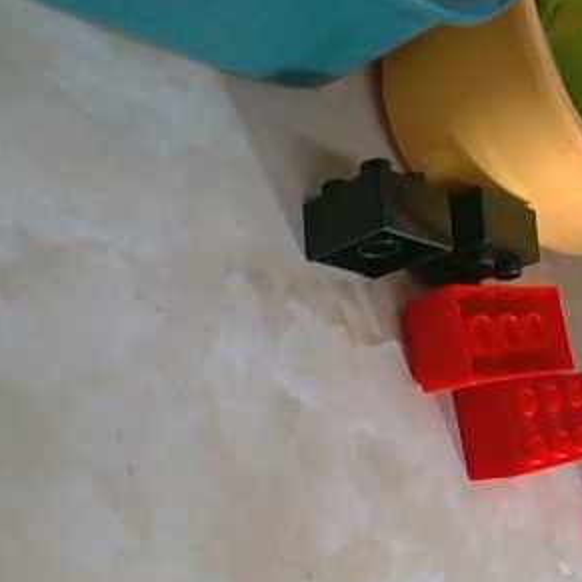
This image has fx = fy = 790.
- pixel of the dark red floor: not in this picture
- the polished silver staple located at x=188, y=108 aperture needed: not visible
